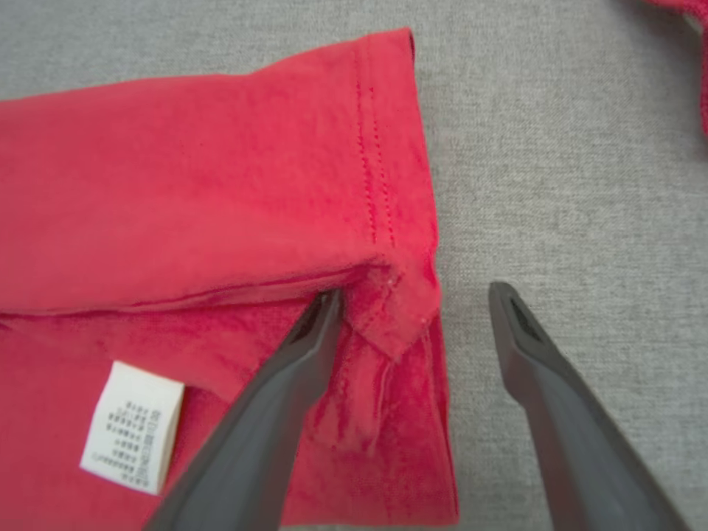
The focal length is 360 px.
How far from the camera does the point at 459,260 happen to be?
110 millimetres

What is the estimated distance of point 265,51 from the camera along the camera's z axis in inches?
5.66

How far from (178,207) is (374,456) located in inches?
3.71

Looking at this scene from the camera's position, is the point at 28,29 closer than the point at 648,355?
No

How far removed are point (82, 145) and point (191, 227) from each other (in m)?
0.056

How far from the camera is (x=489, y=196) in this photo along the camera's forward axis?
11.4 cm

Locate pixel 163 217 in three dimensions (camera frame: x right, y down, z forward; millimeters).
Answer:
(-58, -15, 118)

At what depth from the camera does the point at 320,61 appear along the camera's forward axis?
0.392 feet

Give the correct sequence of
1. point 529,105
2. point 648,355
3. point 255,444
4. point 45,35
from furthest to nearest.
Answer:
point 45,35 → point 529,105 → point 648,355 → point 255,444

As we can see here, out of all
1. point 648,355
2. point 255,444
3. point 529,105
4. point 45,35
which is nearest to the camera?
point 255,444

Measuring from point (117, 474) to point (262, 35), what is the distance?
0.156 meters

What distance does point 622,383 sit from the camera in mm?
95

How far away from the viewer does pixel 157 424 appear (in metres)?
0.104

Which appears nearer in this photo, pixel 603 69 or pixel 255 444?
pixel 255 444

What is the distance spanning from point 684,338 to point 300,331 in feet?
0.362

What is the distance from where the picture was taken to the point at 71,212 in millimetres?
125

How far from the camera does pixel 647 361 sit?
0.313ft

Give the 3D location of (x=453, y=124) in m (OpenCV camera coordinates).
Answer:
(0.034, -0.049, 0.123)

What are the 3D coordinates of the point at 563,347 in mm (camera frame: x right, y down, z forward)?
(61, 24, 100)

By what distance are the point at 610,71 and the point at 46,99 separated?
0.679 ft

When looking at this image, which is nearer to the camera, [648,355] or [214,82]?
[648,355]

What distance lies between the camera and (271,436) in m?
0.068

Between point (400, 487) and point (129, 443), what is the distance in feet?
0.244
